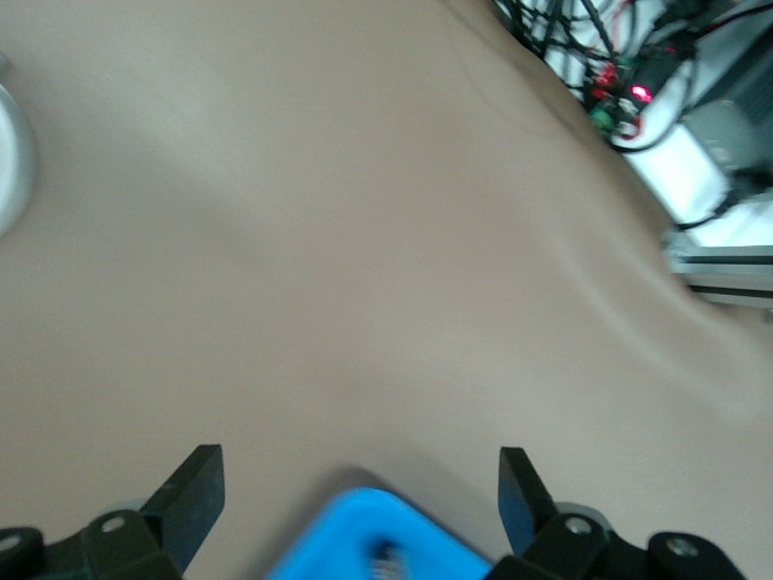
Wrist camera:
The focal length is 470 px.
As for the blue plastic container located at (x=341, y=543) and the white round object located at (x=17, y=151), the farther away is the blue plastic container.
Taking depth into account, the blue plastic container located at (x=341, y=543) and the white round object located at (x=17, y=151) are 17 inches apart.
